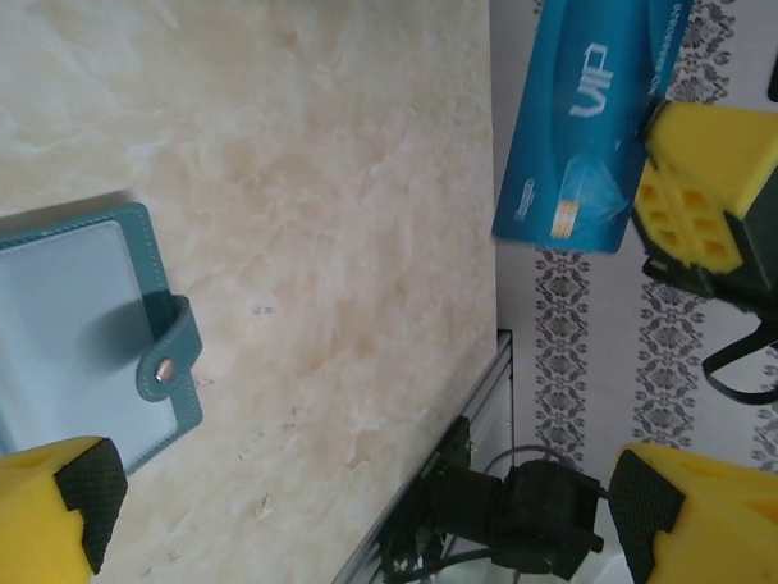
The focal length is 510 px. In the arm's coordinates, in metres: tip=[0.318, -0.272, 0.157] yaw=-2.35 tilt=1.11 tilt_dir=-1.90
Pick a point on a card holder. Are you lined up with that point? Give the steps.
Card holder: pixel (79, 346)
Where the gripper would land if it went straight down: (6, 377)
Error right in the image ≈ 0.024 m
Error up in the image ≈ 0.006 m
Image right, in the arm's axes = (cos(yaw), sin(yaw)) = (cos(-2.35), sin(-2.35)) = (-0.703, -0.711)
Image up, in the arm's axes = (-sin(yaw), cos(yaw)) = (0.711, -0.703)
Move = error right × image right + error up × image up = 0.024 × (-0.703, -0.711) + 0.006 × (0.711, -0.703) = (-0.013, -0.021) m
Goal = tip + move = (0.318, -0.272) + (-0.013, -0.021) = (0.305, -0.293) m
Length of the move = √((-0.013)² + (-0.021)²) = 0.025 m
Lined up (within 0.02 m)? 0.025 ≥ 0.02, so no
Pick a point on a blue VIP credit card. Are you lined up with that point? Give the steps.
Blue VIP credit card: pixel (612, 23)
Where the gripper would land if it went straight down: (6, 377)
Error right in the image ≈ 0.090 m
Error up in the image ≈ 0.108 m
Image right, in the arm's axes = (cos(yaw), sin(yaw)) = (cos(-2.35), sin(-2.35)) = (-0.703, -0.711)
Image up, in the arm's axes = (-sin(yaw), cos(yaw)) = (0.711, -0.703)
Move = error right × image right + error up × image up = 0.090 × (-0.703, -0.711) + 0.108 × (0.711, -0.703) = (0.014, -0.140) m
Goal = tip + move = (0.318, -0.272) + (0.014, -0.140) = (0.332, -0.412) m
Length of the move = √(0.014² + (-0.140)²) = 0.141 m
Lined up (within 0.02 m)? 0.141 ≥ 0.02, so no
